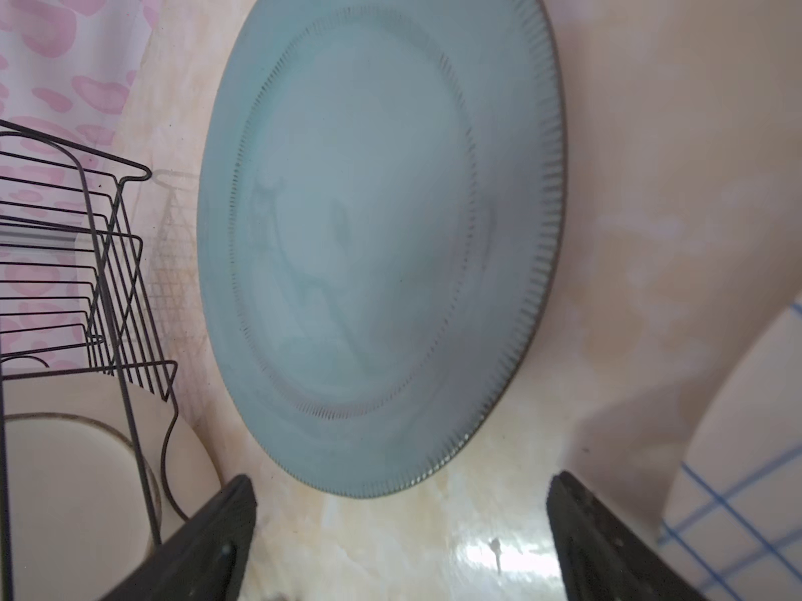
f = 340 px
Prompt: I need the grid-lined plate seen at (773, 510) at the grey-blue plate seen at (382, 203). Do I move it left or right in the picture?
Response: Left.

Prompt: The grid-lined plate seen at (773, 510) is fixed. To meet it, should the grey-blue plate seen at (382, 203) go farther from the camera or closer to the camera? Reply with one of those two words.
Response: Closer.

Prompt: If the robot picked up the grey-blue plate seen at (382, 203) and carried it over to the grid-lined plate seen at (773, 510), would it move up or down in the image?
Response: Down.

